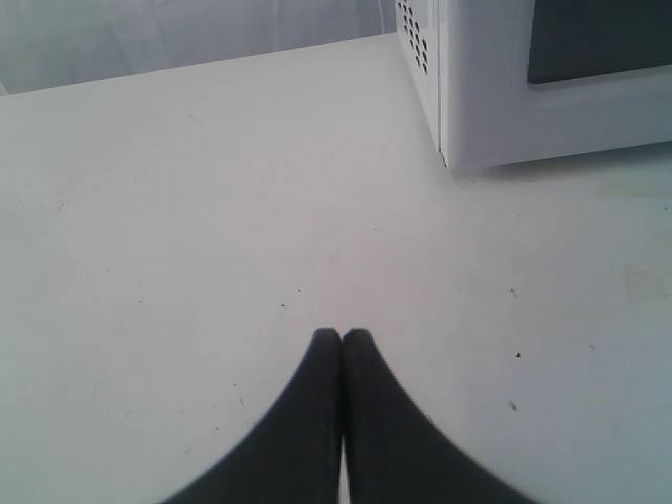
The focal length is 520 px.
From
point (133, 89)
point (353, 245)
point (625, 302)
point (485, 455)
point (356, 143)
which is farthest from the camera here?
point (133, 89)

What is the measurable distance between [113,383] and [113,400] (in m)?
0.01

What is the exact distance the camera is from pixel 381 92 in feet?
1.95

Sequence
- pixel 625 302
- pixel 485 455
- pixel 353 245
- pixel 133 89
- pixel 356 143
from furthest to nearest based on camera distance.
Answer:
pixel 133 89, pixel 356 143, pixel 353 245, pixel 625 302, pixel 485 455

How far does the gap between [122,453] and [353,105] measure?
41.9 centimetres

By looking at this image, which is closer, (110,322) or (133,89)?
(110,322)

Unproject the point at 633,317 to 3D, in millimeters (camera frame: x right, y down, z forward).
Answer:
(178, 53, 311)

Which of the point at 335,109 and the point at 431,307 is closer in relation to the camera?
the point at 431,307

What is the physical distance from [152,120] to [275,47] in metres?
0.28

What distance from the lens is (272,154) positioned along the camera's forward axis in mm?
521

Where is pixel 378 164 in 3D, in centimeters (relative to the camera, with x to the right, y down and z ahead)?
(4.2, -6.0, 48.3)

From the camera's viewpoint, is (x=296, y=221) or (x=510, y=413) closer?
(x=510, y=413)

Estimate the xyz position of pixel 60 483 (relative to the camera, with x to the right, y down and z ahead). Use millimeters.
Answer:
(-141, 131, 269)

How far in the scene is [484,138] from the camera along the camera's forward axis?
0.41 metres

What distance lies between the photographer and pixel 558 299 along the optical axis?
328 millimetres

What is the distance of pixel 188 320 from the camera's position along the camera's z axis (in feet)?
1.17

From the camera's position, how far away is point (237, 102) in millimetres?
624

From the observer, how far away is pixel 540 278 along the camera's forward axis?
0.34m

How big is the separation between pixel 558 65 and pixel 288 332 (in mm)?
275

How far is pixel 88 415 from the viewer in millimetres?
301

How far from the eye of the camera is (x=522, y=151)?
0.42m

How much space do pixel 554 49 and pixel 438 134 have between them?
0.349 feet

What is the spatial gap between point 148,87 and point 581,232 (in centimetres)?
56.9
